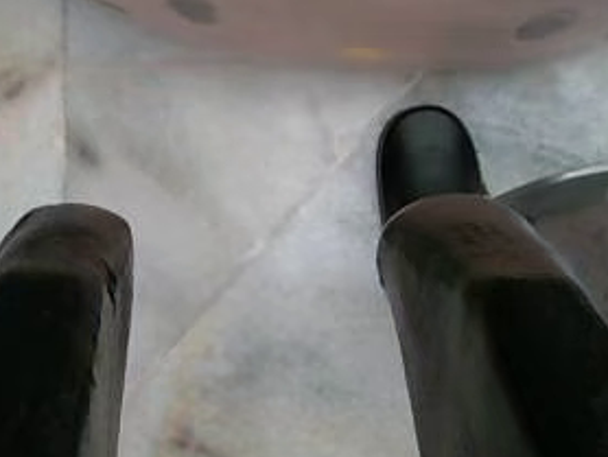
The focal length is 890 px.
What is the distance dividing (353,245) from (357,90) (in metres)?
0.111

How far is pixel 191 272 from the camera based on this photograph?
64.8 cm

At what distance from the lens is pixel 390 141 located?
613 mm

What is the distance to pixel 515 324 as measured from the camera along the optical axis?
7.4 cm

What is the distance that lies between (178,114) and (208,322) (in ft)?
0.508

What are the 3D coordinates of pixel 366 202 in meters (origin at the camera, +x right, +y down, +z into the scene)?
(0.043, -0.020, 0.637)

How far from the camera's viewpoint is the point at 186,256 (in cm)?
64.7

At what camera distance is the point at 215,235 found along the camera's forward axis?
64.3 cm

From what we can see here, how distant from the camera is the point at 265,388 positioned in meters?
0.658

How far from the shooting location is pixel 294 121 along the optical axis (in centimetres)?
62.8

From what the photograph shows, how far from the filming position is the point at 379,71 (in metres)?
0.621

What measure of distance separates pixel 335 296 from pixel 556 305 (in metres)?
0.574

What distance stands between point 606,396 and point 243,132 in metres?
0.573

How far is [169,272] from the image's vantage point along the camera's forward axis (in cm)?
64.9

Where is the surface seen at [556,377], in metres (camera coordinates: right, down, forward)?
(0.018, 0.011, 0.069)

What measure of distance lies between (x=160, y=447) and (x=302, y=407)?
0.367ft

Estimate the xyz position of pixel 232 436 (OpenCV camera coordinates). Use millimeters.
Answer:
(-54, 154, 663)

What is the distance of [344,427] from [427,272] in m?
0.586
